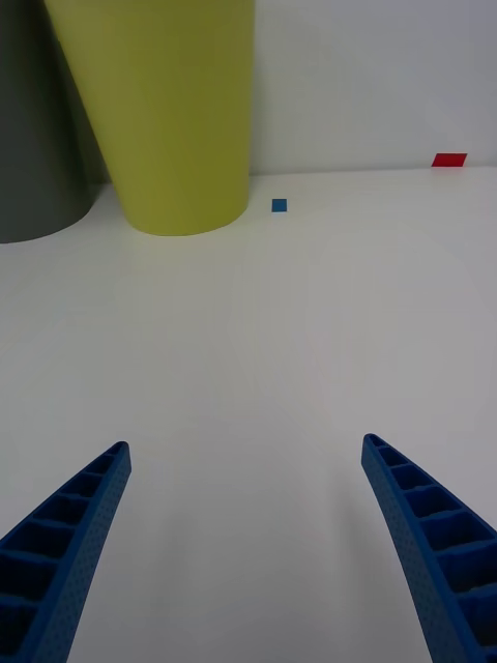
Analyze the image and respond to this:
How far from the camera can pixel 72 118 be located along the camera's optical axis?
1.587 ft

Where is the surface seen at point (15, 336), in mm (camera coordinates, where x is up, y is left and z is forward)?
(-1, 196, 345)

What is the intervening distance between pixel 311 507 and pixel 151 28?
0.372 m

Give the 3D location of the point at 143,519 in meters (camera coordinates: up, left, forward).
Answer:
(-0.101, 0.055, 0.221)

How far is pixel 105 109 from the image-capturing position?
380mm

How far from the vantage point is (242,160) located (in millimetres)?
456

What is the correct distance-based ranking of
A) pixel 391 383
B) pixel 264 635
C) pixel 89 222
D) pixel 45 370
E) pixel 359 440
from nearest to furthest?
pixel 264 635
pixel 359 440
pixel 391 383
pixel 45 370
pixel 89 222

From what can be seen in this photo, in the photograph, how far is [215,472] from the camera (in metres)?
0.240

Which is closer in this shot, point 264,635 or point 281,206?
point 264,635

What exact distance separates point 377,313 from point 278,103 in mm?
339

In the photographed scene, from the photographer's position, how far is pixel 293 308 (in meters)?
0.355

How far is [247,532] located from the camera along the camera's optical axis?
0.698 ft

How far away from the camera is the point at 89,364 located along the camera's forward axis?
0.315m

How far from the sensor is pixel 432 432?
253mm

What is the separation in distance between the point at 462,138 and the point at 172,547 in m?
0.616

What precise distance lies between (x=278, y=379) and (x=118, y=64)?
11.76 inches

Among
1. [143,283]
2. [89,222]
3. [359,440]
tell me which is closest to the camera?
[359,440]

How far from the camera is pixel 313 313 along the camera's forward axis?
1.143 feet

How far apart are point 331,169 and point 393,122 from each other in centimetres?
9.8

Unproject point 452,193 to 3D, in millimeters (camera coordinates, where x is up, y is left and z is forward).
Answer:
(182, -269, 519)

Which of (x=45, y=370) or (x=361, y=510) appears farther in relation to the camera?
(x=45, y=370)

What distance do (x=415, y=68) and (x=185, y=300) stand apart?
417 mm

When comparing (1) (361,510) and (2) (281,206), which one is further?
(2) (281,206)
